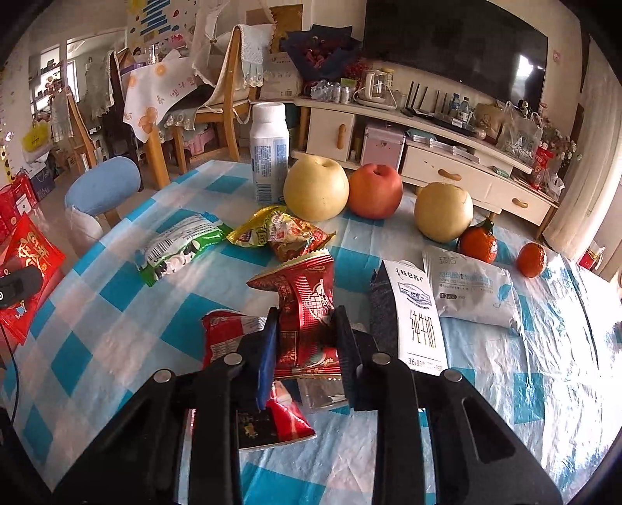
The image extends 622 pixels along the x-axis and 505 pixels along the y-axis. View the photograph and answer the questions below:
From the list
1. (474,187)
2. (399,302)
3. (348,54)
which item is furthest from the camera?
(474,187)

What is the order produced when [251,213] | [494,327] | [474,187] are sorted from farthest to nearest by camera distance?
[474,187]
[251,213]
[494,327]

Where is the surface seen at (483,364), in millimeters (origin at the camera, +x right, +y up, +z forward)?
(165, -104, 161)

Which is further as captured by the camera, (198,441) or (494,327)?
(494,327)

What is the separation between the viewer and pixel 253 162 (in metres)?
0.278

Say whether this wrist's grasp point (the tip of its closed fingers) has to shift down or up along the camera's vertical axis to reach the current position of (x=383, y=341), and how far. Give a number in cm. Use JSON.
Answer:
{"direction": "down", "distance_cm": 2.7}

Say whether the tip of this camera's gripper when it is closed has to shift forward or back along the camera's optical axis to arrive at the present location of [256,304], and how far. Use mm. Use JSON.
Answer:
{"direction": "forward", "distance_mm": 76}

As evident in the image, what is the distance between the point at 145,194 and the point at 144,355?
1419 millimetres

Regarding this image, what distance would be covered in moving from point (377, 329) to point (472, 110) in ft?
5.181

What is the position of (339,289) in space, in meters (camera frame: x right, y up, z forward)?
(0.030, -0.034, 0.224)

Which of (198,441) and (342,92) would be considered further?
(342,92)

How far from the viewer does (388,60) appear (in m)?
0.997

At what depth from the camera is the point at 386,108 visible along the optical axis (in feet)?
3.538

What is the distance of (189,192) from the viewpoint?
0.341 m

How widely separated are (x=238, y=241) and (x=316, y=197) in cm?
9.7

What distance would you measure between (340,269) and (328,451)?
170mm

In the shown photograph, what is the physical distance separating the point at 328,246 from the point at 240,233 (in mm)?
98

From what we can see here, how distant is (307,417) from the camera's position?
138 mm

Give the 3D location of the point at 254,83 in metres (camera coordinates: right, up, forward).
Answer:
(-0.289, 0.921, 1.028)

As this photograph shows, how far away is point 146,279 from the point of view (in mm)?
194

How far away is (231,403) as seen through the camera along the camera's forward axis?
0.060 metres

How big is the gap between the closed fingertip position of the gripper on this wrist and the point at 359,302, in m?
0.097

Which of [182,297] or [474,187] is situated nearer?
[182,297]

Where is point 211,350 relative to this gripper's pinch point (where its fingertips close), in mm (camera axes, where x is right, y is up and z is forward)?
(-75, -38, 32)

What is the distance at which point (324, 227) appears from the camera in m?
0.291

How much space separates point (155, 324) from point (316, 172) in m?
0.226

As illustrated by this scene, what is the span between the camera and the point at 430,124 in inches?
40.00
